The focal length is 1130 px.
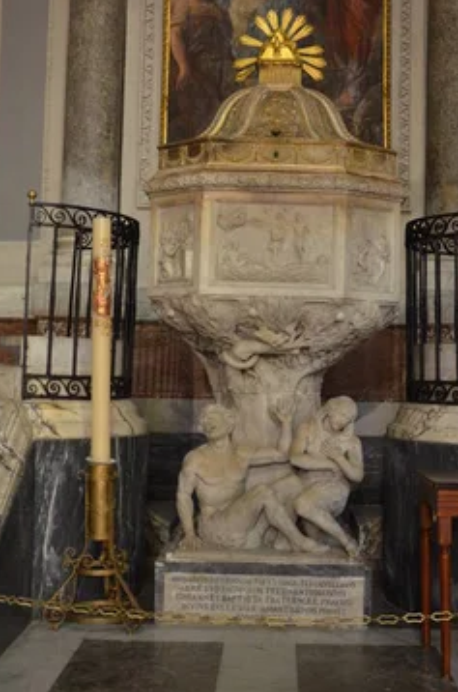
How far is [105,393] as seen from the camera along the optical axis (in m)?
4.87

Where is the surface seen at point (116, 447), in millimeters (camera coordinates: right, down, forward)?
(-550, 497, 5618)

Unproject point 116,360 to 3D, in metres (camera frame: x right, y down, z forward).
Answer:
(-0.66, 0.08, 6.68)

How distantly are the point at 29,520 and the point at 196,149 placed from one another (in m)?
1.91

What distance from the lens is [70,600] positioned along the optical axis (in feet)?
17.7

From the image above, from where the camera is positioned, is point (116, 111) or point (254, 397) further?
point (116, 111)

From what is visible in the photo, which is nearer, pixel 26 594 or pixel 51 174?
pixel 26 594

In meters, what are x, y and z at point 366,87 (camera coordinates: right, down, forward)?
(1.04, -1.96, 8.45)

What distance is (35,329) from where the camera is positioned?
8.48m

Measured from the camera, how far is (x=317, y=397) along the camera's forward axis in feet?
19.3

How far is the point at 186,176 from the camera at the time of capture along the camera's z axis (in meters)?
5.43

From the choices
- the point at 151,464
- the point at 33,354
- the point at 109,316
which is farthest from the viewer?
the point at 151,464

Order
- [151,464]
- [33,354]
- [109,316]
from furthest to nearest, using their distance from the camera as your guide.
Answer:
[151,464]
[33,354]
[109,316]

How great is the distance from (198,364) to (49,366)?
8.39 feet

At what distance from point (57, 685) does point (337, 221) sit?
95.4 inches

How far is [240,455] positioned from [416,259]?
5.37ft

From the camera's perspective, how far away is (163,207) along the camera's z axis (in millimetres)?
5696

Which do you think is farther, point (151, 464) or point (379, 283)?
point (151, 464)

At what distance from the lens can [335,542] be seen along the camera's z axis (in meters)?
5.48

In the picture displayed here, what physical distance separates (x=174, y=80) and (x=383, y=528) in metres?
4.10

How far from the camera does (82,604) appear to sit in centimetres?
506

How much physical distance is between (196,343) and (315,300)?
75cm

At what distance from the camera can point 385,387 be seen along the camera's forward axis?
26.5ft
